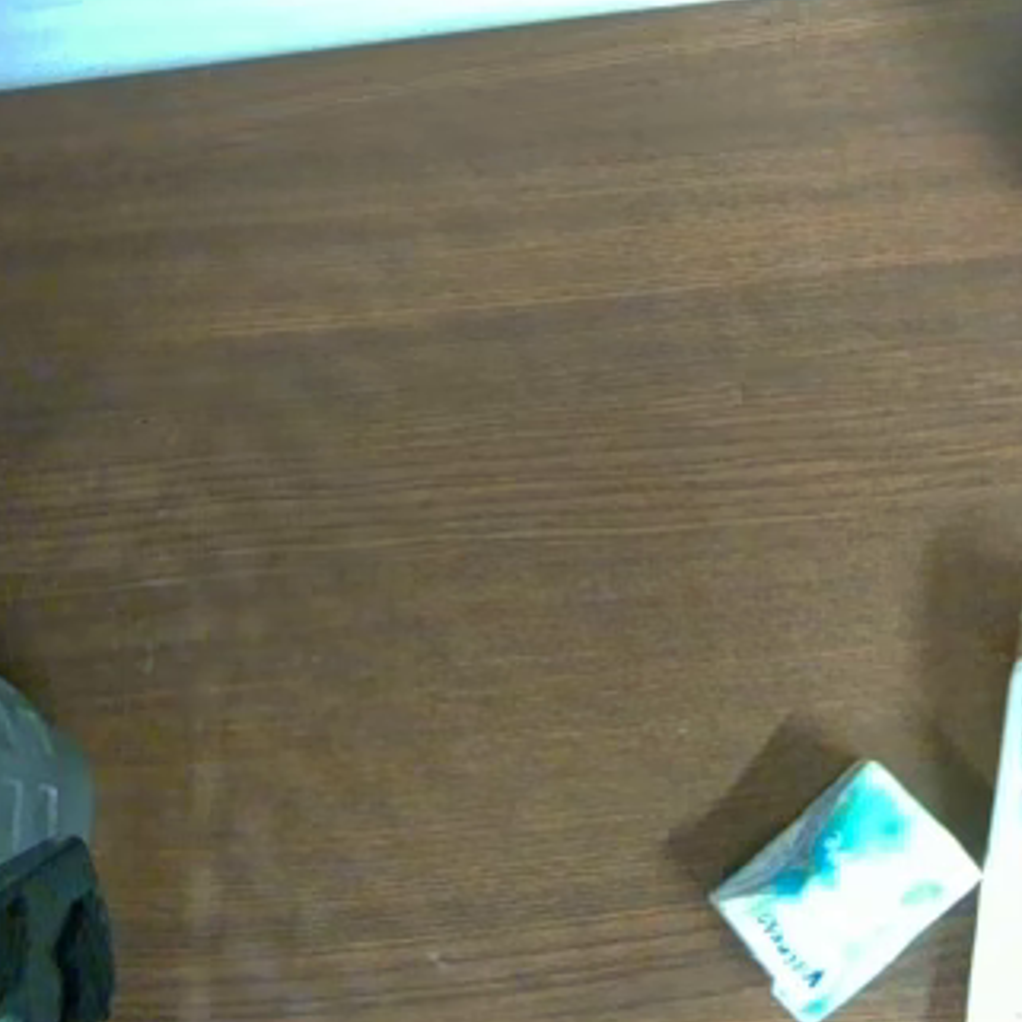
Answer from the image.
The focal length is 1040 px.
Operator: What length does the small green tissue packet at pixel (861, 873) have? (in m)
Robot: 0.073
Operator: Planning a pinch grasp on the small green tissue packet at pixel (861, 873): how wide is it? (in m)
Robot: 0.052
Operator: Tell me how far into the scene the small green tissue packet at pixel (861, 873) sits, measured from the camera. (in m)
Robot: 0.336
